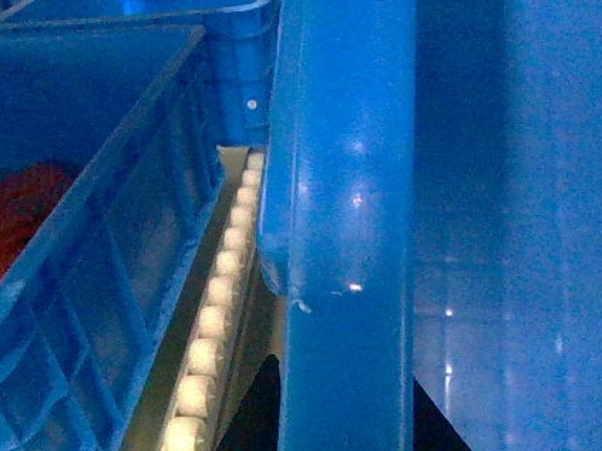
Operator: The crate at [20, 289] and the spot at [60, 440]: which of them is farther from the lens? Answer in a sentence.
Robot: Given the crate at [20, 289] and the spot at [60, 440], the farther one from the lens is the spot at [60, 440].
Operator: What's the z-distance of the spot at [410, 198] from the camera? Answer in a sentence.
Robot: Along the camera's viewing axis, the spot at [410, 198] is 7.2 cm out.
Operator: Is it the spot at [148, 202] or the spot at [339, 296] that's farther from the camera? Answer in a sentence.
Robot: Checking the spot at [148, 202] against the spot at [339, 296], the farther from the camera turns out to be the spot at [148, 202].
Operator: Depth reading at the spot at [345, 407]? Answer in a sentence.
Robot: The spot at [345, 407] lies at roughly 6.4 cm from the camera.
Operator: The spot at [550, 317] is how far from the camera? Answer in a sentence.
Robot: Along the camera's viewing axis, the spot at [550, 317] is 22.1 cm out.
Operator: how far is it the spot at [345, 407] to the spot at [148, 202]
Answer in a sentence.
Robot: The spot at [148, 202] lies at a distance from the spot at [345, 407] of about 38.5 cm.
